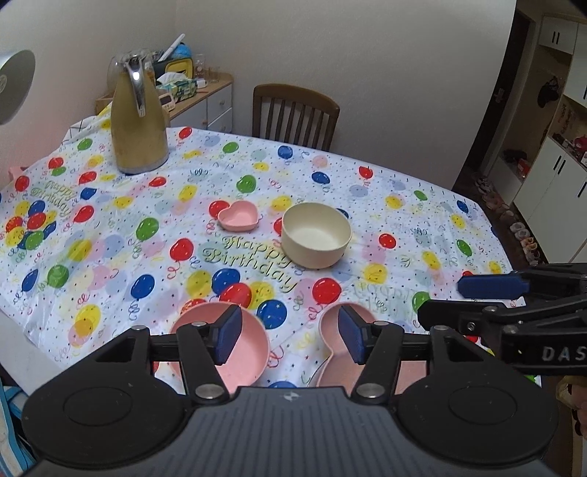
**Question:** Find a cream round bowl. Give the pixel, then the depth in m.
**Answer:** 316,235, 0.478 metres

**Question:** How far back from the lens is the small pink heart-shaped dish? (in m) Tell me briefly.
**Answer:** Approximately 0.491 metres.

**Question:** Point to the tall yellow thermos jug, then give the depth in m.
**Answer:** 138,121, 0.475 metres

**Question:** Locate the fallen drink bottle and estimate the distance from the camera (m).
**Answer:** I don't see a fallen drink bottle.

